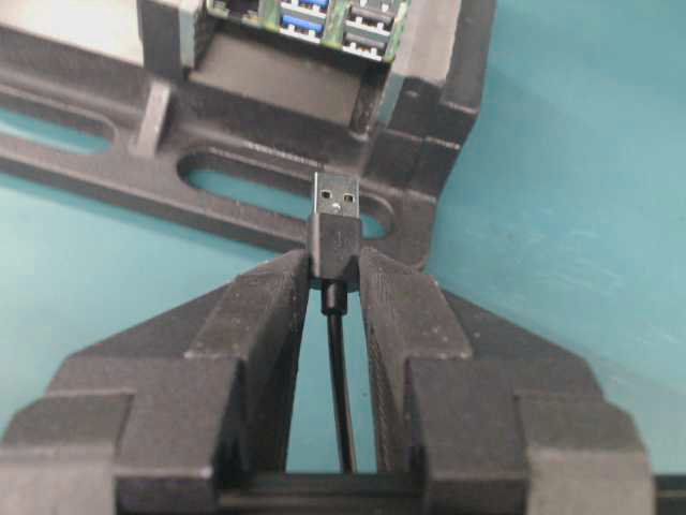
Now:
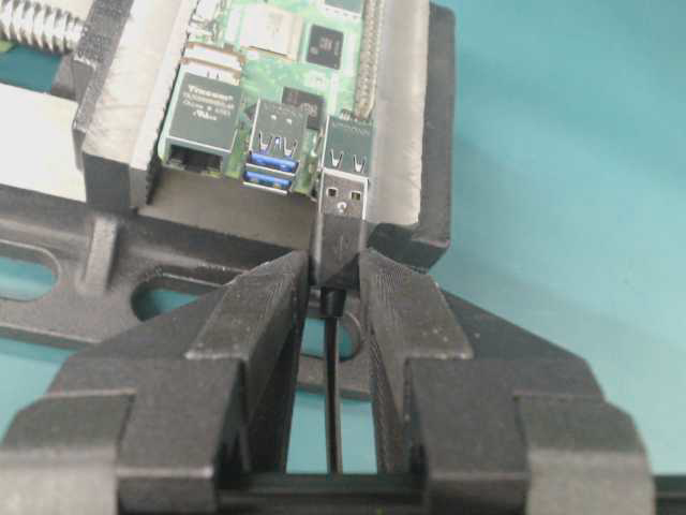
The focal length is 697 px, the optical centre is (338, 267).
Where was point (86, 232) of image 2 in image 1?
[142, 103]
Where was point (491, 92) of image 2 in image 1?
[547, 49]
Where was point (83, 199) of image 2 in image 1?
[141, 62]
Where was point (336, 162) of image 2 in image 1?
[363, 3]
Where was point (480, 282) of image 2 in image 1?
[524, 198]
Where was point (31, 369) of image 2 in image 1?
[83, 220]
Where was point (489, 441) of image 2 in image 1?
on the gripper
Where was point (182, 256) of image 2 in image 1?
[229, 135]
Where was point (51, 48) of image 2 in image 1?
out of view
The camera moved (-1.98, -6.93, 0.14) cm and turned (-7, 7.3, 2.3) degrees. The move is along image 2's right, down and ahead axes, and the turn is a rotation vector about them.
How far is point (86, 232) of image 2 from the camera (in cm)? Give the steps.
In image 1: (142, 103)
Lens distortion: small
With the camera's turn undone = (142, 103) rotated by (7, -7.3, -2.3) degrees = (23, 10)
Shift in y = 10 - 232 = -222 px
Pixels from centre = 10 - 267 = -257 px
Depth = (focal length * move down - pixels from centre * move ahead) / shift = (697 * (-6.93) - (-257) * 0.14) / (-222) = (-4830.21 - (-35.98)) / (-222) = -4794.23 / (-222) = 21.6 cm
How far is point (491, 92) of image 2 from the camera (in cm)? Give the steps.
In image 1: (547, 49)
Lens distortion: small
With the camera's turn undone = (547, 49) rotated by (7, -7.3, -2.3) degrees = (450, -47)
Shift in y = -47 - 92 = -139 px
Pixels from centre = -47 - 267 = -314 px
Depth = (focal length * move down - pixels from centre * move ahead) / shift = (697 * (-6.93) - (-314) * 0.14) / (-139) = (-4830.21 - (-43.96)) / (-139) = -4786.25 / (-139) = 34.4 cm
